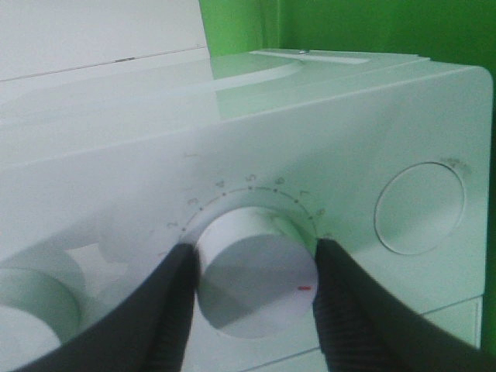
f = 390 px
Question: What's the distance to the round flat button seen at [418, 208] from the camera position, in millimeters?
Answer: ~131 mm

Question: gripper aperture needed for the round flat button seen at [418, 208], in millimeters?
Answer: ~33 mm

